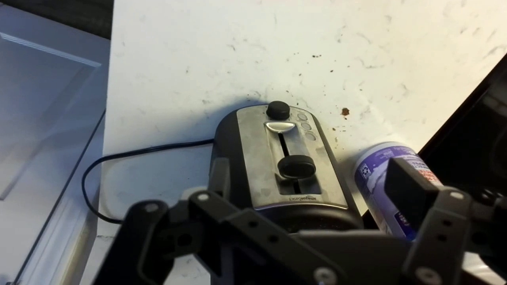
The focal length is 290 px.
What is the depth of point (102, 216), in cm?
48.6
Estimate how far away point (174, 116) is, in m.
0.392
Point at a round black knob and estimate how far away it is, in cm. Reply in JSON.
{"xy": [278, 110], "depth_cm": 34.7}
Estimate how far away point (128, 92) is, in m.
0.363
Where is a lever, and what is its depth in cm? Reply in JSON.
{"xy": [297, 166], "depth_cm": 27.1}
